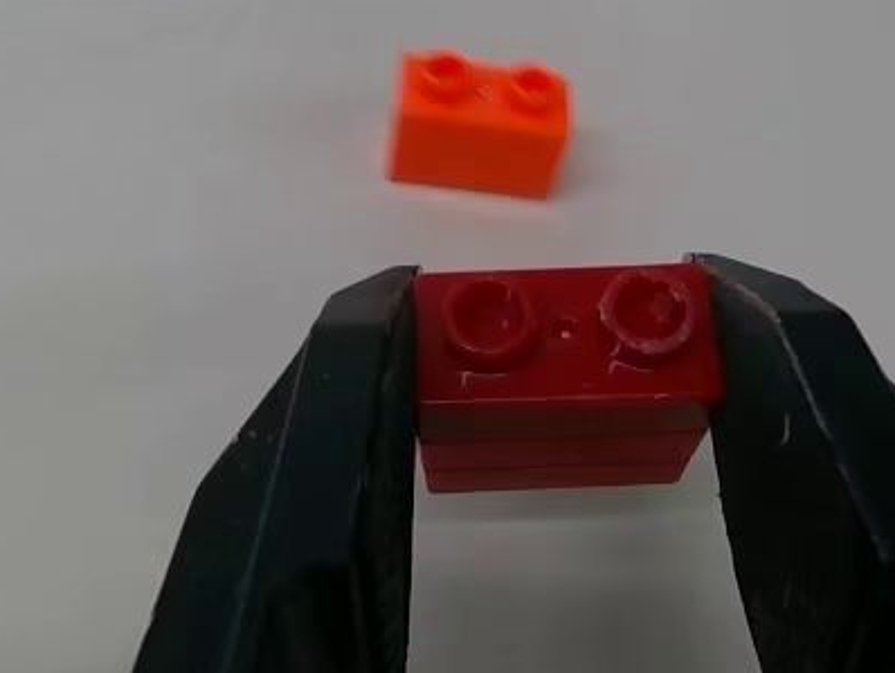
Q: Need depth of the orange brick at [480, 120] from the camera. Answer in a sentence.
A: The orange brick at [480, 120] lies at roughly 6.3 inches from the camera.
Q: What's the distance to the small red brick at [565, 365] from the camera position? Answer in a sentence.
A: From where the picture was taken, the small red brick at [565, 365] is about 3.4 inches away.
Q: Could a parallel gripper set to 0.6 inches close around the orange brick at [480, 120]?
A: no
